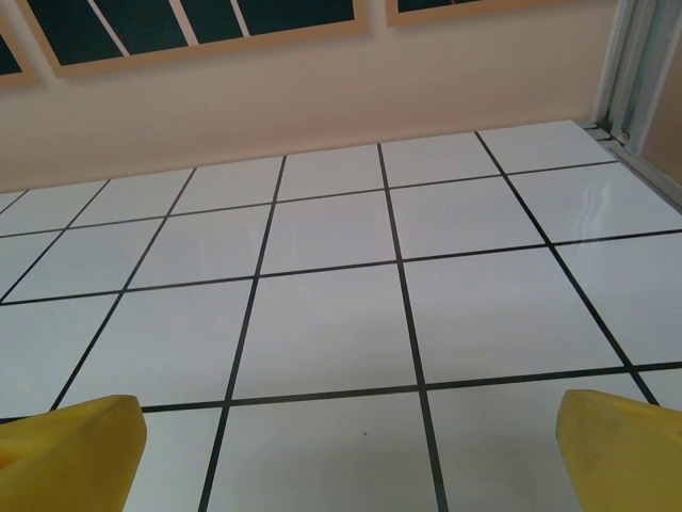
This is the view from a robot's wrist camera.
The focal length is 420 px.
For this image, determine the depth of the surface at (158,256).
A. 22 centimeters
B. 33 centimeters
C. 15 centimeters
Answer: B. 33 centimeters
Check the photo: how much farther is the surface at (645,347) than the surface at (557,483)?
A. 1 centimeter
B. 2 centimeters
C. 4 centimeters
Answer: C. 4 centimeters
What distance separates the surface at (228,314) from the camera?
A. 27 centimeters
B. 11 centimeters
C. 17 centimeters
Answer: A. 27 centimeters
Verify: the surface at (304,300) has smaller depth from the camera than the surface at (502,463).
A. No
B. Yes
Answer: A. No
